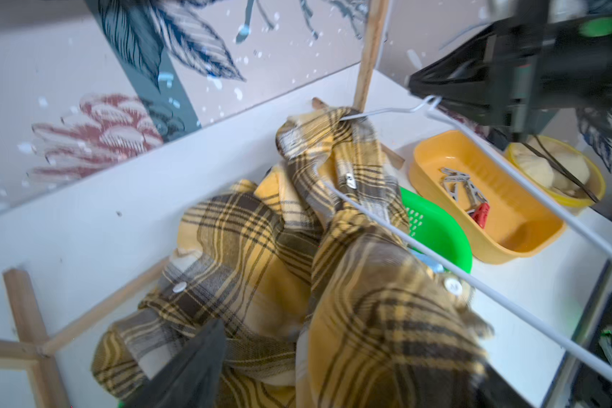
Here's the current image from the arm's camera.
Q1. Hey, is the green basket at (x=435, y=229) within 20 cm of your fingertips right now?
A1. No.

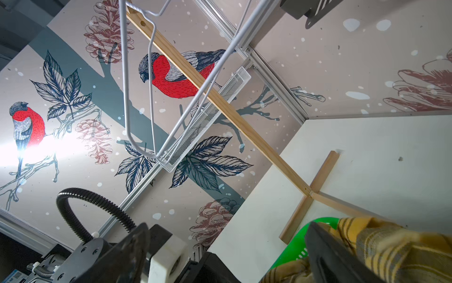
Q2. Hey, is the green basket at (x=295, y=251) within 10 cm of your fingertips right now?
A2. No.

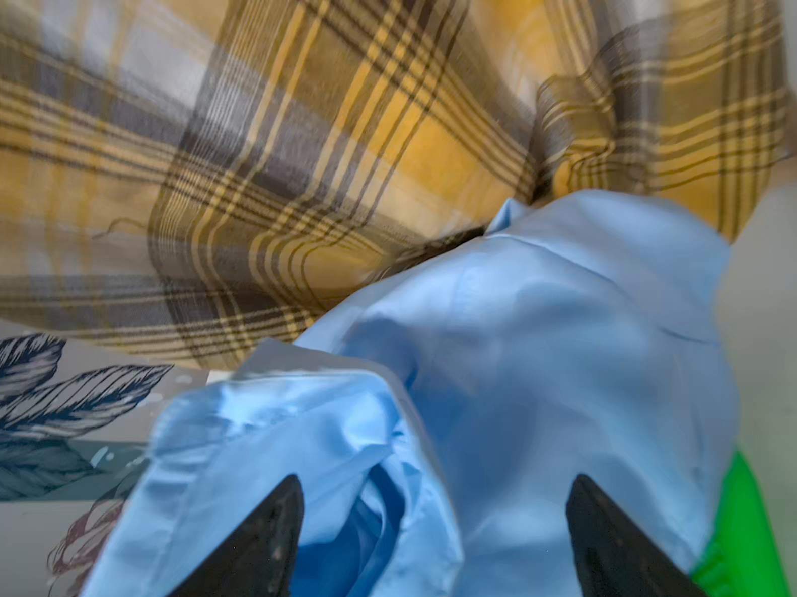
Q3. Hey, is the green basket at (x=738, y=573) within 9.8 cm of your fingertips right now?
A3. No.

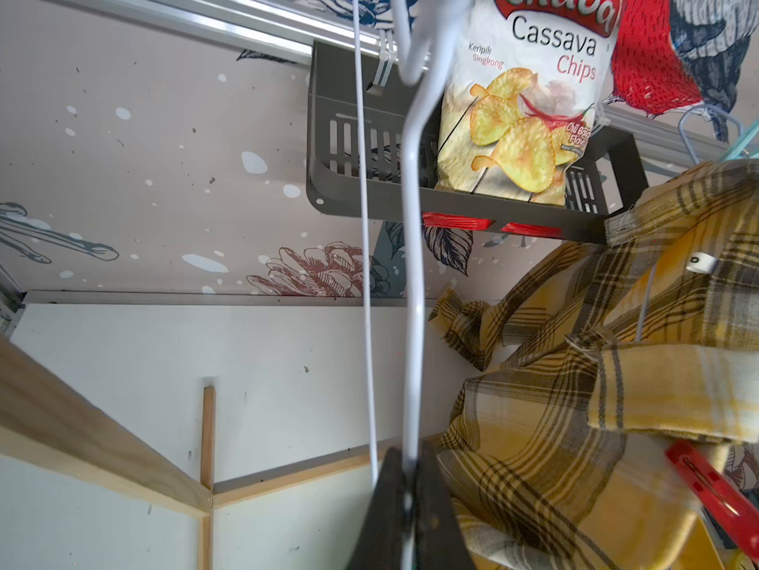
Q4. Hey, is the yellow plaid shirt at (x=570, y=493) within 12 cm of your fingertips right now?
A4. No.

